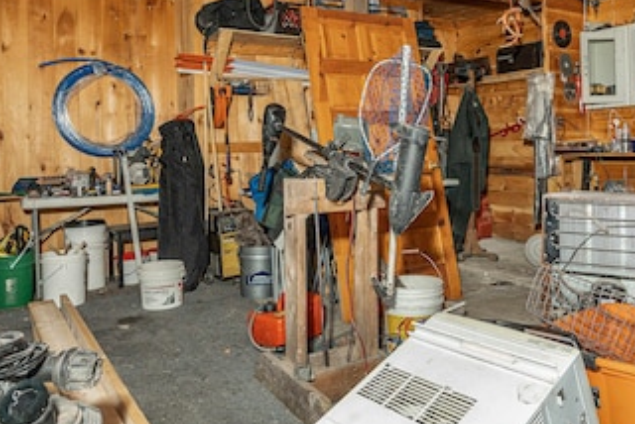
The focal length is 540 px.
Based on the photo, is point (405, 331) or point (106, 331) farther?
point (106, 331)

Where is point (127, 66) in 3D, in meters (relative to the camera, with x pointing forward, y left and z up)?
(4.94, 1.68, 1.33)

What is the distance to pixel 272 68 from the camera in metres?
4.78

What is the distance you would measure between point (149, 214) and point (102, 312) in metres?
1.12

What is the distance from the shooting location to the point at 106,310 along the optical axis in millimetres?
4016

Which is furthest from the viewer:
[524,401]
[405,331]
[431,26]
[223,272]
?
[431,26]

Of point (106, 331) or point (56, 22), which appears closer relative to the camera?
point (106, 331)

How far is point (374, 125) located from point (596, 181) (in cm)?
342

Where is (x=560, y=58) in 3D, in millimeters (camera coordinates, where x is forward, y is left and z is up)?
(4798, -2309, 1457)

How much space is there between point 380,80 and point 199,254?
8.78 ft

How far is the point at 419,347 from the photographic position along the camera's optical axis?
5.36ft

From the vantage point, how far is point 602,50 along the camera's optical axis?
4.52 metres

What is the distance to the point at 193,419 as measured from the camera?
247cm

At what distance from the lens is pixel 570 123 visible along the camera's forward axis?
495cm

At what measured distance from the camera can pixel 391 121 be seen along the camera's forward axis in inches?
87.0

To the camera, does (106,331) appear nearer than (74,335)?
No

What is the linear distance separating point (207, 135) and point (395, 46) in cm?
186

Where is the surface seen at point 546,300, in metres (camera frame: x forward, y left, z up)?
(3.07, -1.32, -0.49)

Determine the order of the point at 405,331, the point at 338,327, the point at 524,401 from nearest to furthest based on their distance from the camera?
the point at 524,401
the point at 405,331
the point at 338,327

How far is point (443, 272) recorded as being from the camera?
395cm

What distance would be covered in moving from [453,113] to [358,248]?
4.12 m

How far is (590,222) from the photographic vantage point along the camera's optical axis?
2800 millimetres

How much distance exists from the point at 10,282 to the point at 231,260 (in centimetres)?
151
